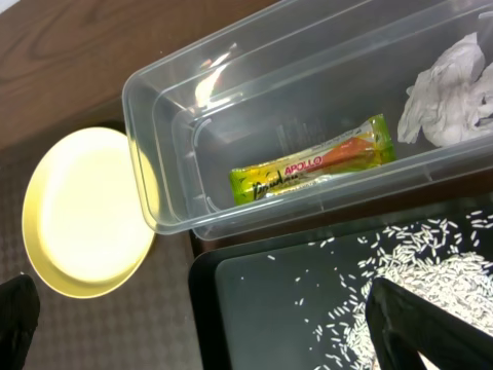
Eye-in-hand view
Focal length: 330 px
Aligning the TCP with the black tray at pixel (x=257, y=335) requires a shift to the right.
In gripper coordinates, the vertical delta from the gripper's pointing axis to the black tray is seventeen centimetres down.
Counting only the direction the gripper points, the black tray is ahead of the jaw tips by fourteen centimetres.
